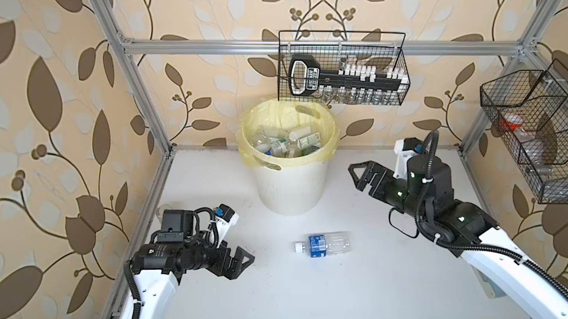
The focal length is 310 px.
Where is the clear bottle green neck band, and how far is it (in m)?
(313, 140), 0.957 m
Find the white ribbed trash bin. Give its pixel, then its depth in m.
(291, 190), 0.919 m
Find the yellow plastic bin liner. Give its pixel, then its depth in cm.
(286, 113), 99.4 cm
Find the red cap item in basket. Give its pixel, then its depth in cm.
(513, 121), 81.7 cm
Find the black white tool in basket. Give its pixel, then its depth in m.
(306, 77), 0.848 m
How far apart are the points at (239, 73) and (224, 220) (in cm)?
54.4
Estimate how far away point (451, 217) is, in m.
0.518
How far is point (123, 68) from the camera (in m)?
0.969
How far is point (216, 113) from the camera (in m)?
1.133
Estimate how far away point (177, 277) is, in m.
0.548
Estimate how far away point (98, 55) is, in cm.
86.3
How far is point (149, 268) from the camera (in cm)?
51.9
